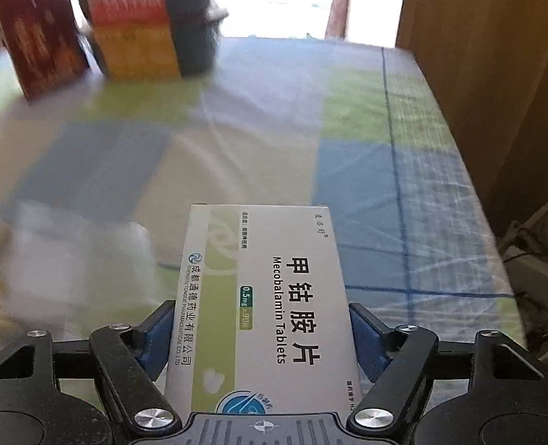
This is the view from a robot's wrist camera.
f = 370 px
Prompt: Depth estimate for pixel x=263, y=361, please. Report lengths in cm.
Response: 11.7

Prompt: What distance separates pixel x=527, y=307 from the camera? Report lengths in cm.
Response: 55.8

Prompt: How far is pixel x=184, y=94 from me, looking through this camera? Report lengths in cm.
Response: 42.6

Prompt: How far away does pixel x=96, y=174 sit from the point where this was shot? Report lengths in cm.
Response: 33.0

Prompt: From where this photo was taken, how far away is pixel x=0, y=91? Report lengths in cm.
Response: 46.3

